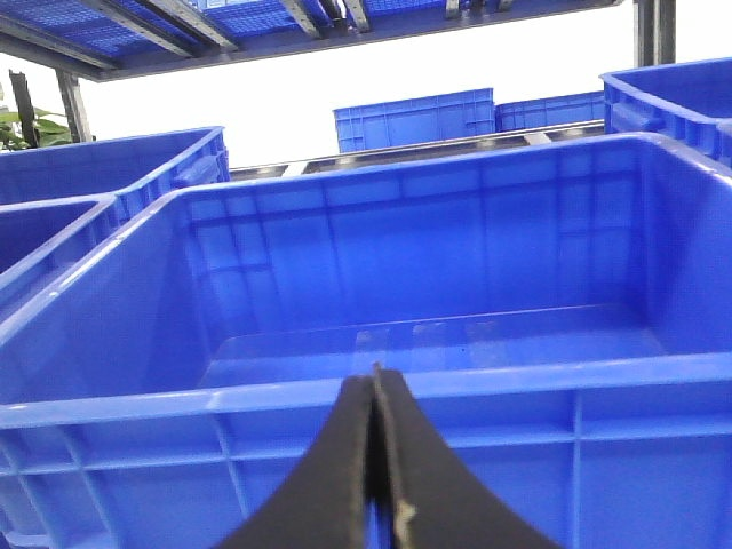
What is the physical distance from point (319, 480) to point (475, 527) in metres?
0.022

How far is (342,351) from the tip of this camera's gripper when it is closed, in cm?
41.5

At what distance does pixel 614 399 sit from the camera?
0.682 ft

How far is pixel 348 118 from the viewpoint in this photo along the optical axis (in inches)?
61.31

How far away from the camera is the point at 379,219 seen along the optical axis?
1.680 feet

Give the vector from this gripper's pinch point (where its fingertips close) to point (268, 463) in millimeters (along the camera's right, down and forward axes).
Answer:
(-42, 51, 117)

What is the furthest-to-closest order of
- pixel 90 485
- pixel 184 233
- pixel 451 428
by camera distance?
pixel 184 233
pixel 90 485
pixel 451 428

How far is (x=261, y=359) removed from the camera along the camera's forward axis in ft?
1.753

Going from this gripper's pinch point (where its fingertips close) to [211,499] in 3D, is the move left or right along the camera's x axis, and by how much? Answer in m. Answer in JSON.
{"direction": "left", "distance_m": 0.068}

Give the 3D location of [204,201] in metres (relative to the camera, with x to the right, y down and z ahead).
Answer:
(-0.146, -0.055, 0.520)

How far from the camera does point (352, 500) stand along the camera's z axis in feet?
0.233

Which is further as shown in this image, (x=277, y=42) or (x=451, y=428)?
(x=277, y=42)

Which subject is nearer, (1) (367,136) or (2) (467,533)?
(2) (467,533)

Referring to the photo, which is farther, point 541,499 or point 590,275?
point 590,275

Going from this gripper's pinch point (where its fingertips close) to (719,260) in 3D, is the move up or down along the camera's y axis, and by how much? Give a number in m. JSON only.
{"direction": "up", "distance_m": 0.033}

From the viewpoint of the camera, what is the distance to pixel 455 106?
152.0cm

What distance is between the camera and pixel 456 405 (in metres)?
0.214

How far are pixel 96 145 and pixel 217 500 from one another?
74.5 cm

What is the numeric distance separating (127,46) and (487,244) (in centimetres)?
200.3

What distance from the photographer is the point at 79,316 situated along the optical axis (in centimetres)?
35.7

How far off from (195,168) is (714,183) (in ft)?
1.790

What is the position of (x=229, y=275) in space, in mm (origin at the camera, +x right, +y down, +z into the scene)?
(-130, 13, 549)

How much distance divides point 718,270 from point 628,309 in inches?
6.14

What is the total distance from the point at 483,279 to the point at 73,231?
354 mm

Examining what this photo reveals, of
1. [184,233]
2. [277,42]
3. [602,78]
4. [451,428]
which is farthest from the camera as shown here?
[277,42]

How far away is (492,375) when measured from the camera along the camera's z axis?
0.694 ft

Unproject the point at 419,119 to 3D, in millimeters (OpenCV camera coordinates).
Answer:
(155, -387, 1537)
